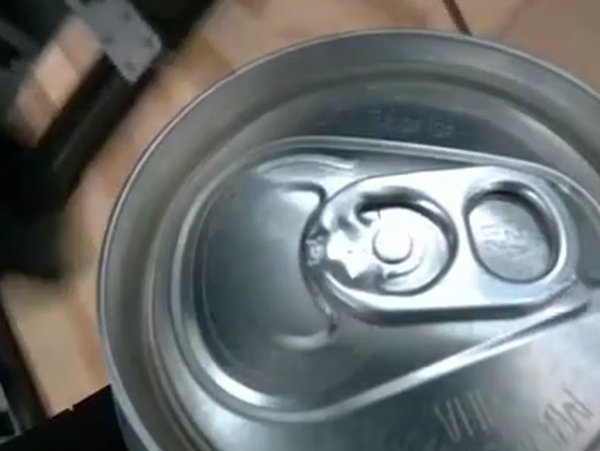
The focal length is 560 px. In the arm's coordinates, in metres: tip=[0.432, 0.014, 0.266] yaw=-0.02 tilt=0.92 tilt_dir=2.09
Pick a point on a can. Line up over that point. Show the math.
Can: at (403, 283)
Going straight down, the gripper lands at: (382, 367)
Offset right in the picture ≈ 0.027 m
Offset up in the picture ≈ -0.002 m
Picture right, in the arm's axes = (cos(yaw), sin(yaw)) = (cos(-0.02), sin(-0.02)) = (1.000, -0.020)
Picture up, in the arm's axes = (-sin(yaw), cos(yaw)) = (0.020, 1.000)
Move = offset right * picture right + offset up * picture up = 0.027 * (1.000, -0.020) + (-0.002) * (0.020, 1.000) = (0.027, -0.003) m
Target = tip + move = (0.432, 0.014) + (0.027, -0.003) = (0.459, 0.011) m
Distance to move = sqrt(0.027^2 + (-0.003)^2) = 0.027 m
Lined up to begin with (within 0.02 m)? 0.027 >= 0.02, so no
